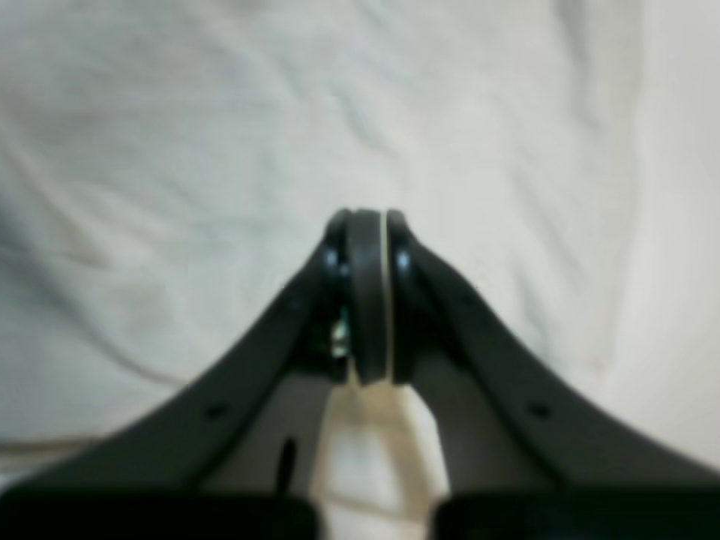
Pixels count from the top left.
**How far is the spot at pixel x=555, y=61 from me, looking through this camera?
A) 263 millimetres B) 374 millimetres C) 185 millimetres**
C

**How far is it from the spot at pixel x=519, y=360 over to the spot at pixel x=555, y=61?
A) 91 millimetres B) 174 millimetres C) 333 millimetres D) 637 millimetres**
B

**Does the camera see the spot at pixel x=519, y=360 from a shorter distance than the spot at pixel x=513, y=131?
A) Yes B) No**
A

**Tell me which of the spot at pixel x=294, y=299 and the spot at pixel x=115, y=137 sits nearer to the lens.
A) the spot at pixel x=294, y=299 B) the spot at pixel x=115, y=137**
A

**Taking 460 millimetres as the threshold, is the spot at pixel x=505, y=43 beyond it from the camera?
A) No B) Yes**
A

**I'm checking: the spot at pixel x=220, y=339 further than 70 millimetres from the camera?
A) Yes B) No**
A

